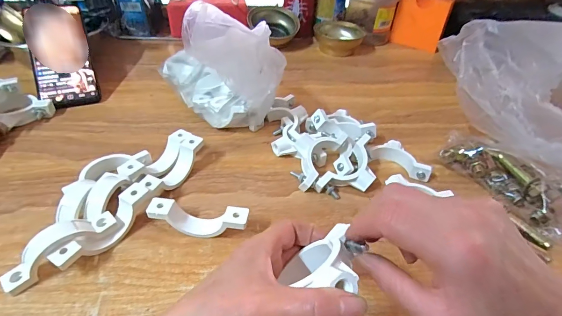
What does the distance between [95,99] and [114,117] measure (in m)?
0.05

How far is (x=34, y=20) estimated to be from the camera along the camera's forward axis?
18.89 inches

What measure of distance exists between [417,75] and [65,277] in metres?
0.58

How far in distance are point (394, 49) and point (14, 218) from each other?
26.44 inches

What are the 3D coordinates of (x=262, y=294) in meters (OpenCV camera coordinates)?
(-0.009, 0.070, 0.173)

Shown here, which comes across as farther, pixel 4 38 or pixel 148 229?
pixel 4 38

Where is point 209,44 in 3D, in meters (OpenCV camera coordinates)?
(-0.074, -0.117, 0.350)

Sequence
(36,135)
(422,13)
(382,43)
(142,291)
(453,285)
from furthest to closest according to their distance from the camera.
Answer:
(382,43) > (422,13) > (36,135) > (142,291) > (453,285)

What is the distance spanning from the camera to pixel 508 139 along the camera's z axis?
1.205 ft

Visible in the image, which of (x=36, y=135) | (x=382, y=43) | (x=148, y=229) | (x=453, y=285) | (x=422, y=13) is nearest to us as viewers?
(x=453, y=285)

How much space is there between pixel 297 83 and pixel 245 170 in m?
0.23

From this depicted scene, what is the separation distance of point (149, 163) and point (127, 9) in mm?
418

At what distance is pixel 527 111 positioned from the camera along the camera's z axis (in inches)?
14.85

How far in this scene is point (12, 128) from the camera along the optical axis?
1.368ft

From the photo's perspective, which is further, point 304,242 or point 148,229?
point 148,229

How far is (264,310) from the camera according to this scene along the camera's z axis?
16.7cm

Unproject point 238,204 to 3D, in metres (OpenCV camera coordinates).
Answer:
(-0.044, 0.048, 0.351)

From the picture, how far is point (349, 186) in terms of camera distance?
366 millimetres

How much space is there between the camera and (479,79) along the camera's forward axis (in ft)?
1.35

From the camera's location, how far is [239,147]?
0.42 m

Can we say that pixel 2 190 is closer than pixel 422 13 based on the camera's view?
Yes

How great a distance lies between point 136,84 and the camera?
52.6 centimetres

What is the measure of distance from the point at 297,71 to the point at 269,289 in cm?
47.1
